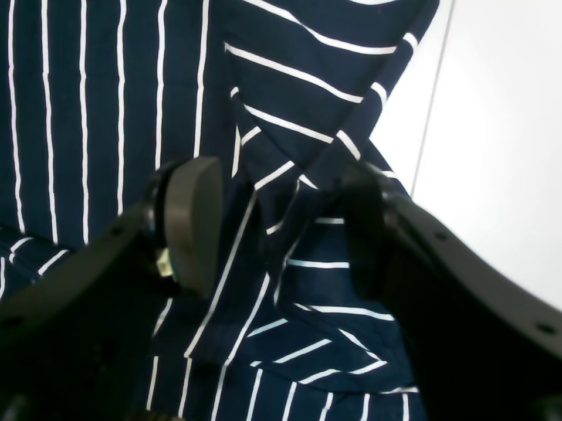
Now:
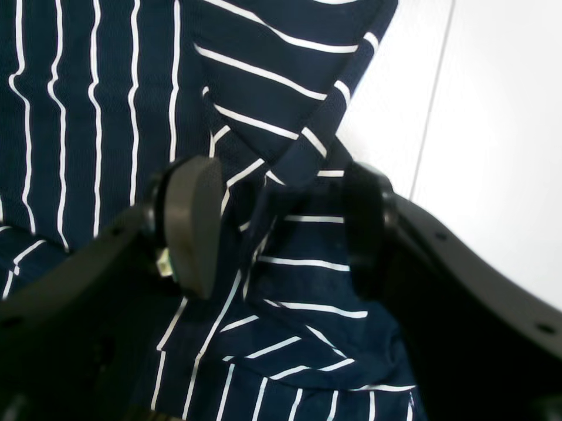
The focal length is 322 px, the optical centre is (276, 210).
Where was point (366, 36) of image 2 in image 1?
[405, 37]
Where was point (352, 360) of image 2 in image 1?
[384, 363]
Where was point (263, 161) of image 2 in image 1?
[293, 164]
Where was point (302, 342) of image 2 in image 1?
[333, 345]
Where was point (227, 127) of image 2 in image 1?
[258, 129]
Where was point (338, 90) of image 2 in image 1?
[375, 92]
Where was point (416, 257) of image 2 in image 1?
on the gripper
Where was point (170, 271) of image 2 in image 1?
on the gripper
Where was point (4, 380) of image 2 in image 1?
on the gripper
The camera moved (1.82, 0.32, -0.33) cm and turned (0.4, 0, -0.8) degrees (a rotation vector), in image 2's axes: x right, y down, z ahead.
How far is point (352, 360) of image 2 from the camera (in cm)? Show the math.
In image 1: (384, 363)
Lens distortion: small
Without the rotation = (384, 363) rotated by (-0.4, 0, 0.8) degrees = (382, 367)
Parallax in x = 382 - 352 = 30 px
Pixels from centre = 382 - 276 = 106 px
Depth = (focal length · move right - pixels from centre · move ahead) / parallax = (322 · 1.82 - 106 · (-0.33)) / 30 = (586.04 - (-34.98)) / 30 = 621.02 / 30 = 20.7 cm
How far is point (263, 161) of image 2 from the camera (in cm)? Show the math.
In image 1: (293, 164)
Lens distortion: small
Without the rotation = (293, 164) rotated by (-0.4, 0, 0.8) degrees = (294, 167)
Parallax in x = 294 - 263 = 31 px
Pixels from centre = 294 - 276 = 18 px
Depth = (focal length · move right - pixels from centre · move ahead) / parallax = (322 · 1.82 - 18 · (-0.33)) / 31 = (586.04 - (-5.94)) / 31 = 591.98 / 31 = 19.1 cm
